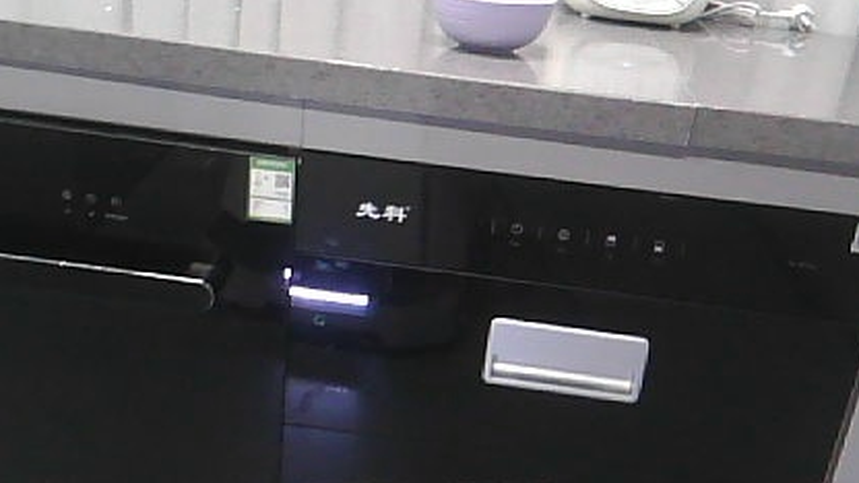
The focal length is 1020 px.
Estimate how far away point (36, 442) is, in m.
1.15
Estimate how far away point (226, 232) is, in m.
1.03
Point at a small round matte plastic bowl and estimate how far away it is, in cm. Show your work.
Pixel: (492, 17)
Edge pixels: (435, 10), (543, 25)
Size in the image = sqrt((543 - 435)**2 + (25 - 10)**2) = 109 px
Physical size ~ 11.2 cm
Distance from the camera = focal length * physical size / size in the image = 1020 * 11.2 / 109 = 104.8 cm
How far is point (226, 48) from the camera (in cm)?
95.8
